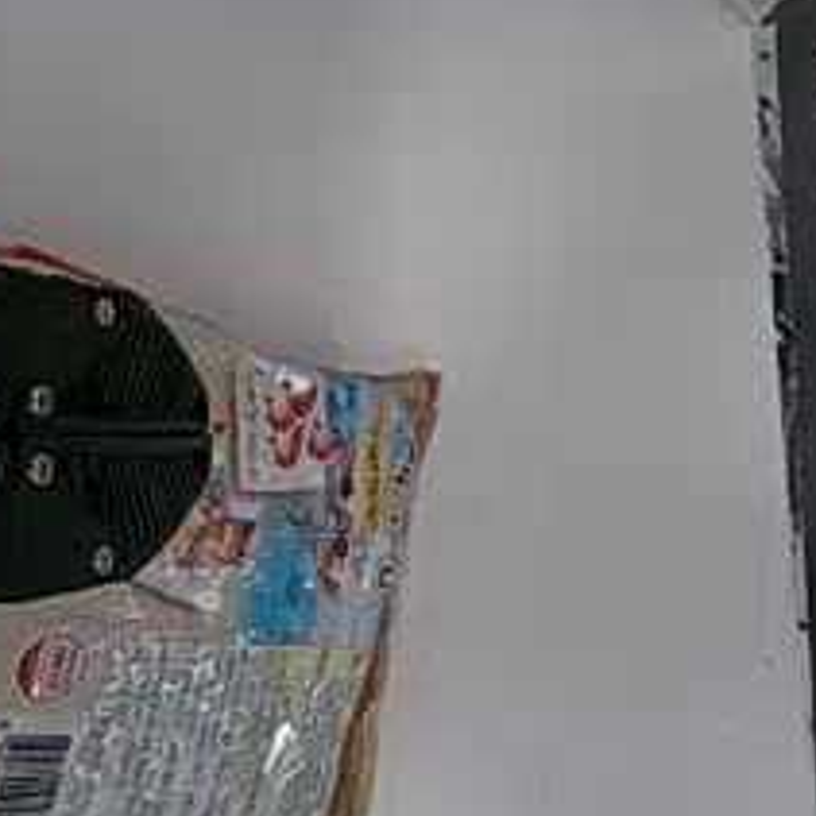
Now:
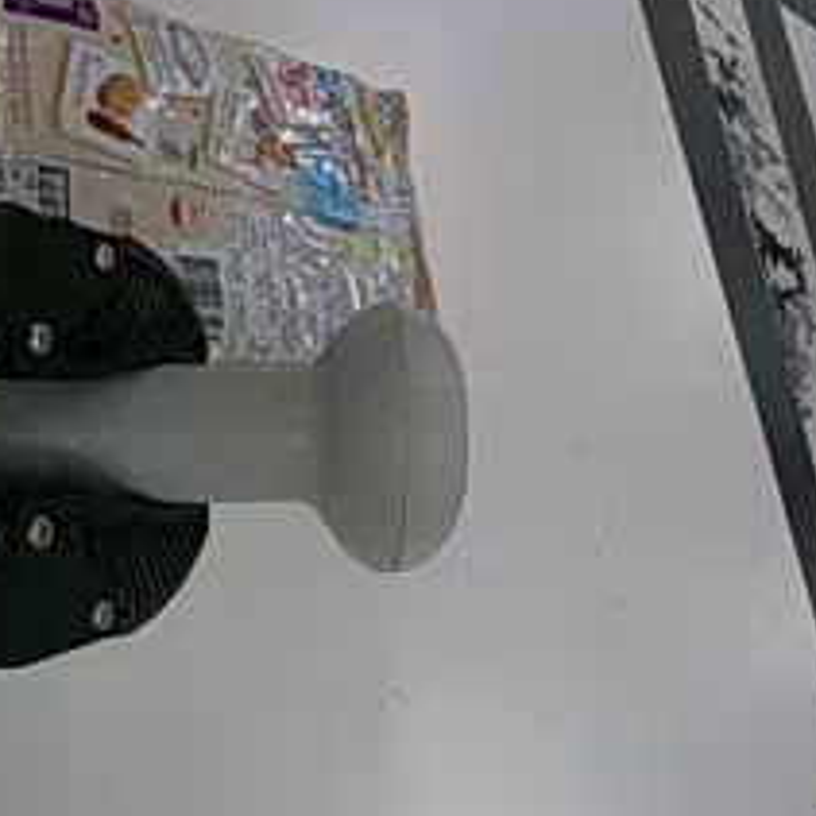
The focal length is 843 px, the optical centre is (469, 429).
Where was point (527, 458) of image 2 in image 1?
out of view
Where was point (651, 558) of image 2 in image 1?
out of view
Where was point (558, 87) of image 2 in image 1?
[636, 308]
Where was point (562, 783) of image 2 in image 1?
out of view
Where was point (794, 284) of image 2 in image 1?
out of view
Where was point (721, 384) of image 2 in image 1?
[765, 699]
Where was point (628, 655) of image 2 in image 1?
out of view
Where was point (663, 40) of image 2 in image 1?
[798, 157]
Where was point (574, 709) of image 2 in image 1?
out of view
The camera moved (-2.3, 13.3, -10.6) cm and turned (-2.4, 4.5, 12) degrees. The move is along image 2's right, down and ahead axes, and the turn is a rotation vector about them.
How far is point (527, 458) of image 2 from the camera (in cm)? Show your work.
Match in image 1: out of view, so can't triangulate
Depth: about 45.2 cm
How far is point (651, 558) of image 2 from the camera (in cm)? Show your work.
Match in image 1: out of view, so can't triangulate
Depth: about 50.0 cm
